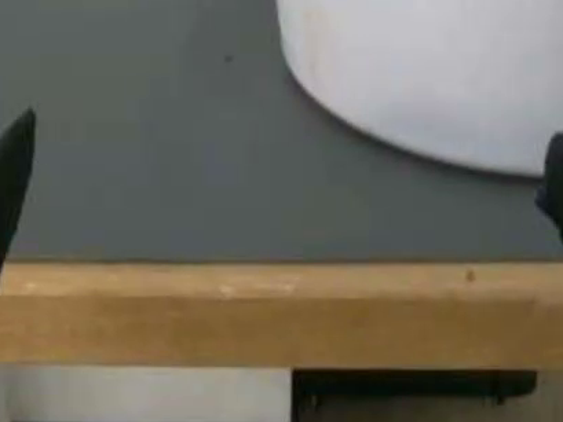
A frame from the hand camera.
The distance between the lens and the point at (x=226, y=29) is 13.5 inches.
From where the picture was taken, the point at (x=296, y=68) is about 11.2 inches away.
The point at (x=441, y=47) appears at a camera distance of 8.8 inches.
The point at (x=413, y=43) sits 9.0 inches from the camera.
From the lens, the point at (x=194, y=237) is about 8.6 inches away.
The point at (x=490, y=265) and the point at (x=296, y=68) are 4.3 inches apart.
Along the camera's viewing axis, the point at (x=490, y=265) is 8.4 inches out.
